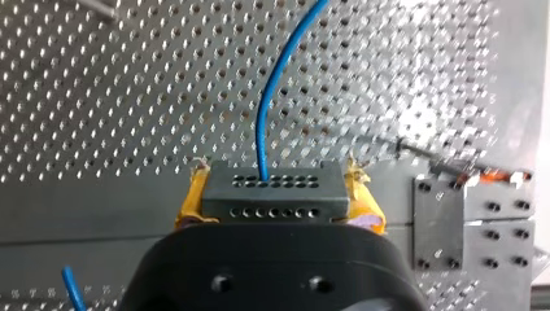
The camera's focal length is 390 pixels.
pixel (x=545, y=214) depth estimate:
0.430 m
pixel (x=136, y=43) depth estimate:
0.373 m
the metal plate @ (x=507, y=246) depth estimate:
0.403 m
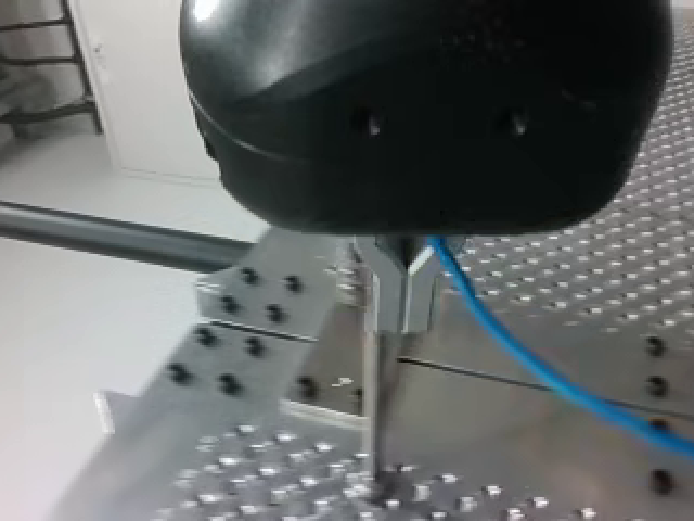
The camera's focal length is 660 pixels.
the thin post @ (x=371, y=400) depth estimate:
0.264 m
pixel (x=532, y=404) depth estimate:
0.330 m
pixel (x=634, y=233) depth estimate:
0.453 m
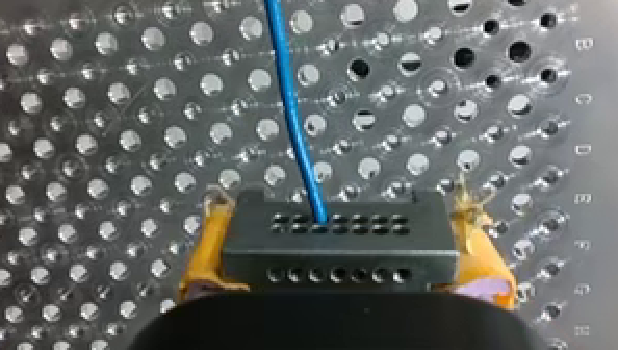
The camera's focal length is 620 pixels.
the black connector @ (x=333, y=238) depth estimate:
0.113 m
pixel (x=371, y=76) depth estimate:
0.243 m
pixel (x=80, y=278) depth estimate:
0.297 m
